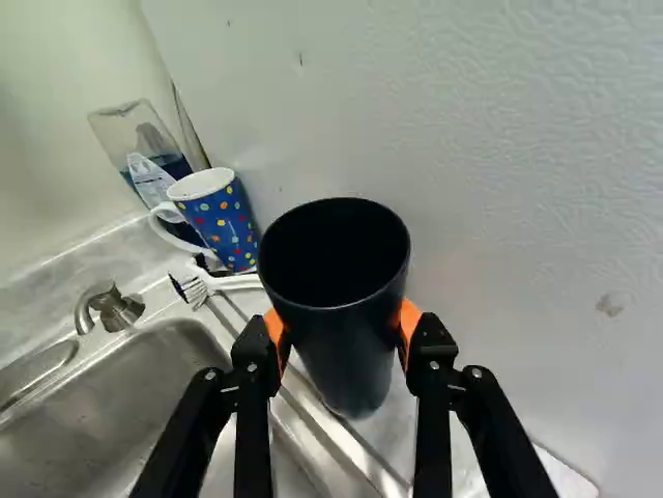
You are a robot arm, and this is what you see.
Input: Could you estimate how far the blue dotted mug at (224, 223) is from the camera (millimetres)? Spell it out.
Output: three hundred thirty-three millimetres
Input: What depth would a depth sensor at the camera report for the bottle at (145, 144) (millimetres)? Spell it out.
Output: three hundred twenty-seven millimetres
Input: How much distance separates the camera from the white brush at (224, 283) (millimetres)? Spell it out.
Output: three hundred forty-six millimetres
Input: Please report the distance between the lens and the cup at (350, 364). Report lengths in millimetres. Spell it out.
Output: one hundred thirty-seven millimetres
